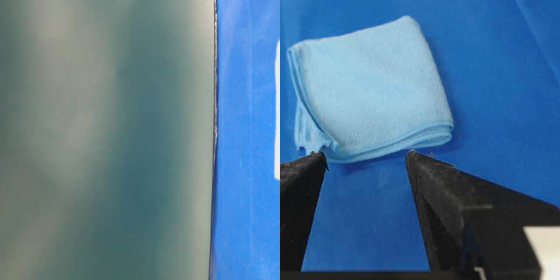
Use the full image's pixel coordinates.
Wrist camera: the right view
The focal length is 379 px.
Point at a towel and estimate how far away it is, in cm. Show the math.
Pixel: (370, 87)
Edges: (296, 111), (439, 76)
Apparent size = √((439 − 296)² + (111 − 76)²) = 147 px
True size ≈ 14.7 cm
Depth = focal length × true size ÷ apparent size = 379 × 14.7 ÷ 147 = 37.9 cm
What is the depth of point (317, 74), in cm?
39.6
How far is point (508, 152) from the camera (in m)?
0.344
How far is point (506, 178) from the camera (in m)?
0.330
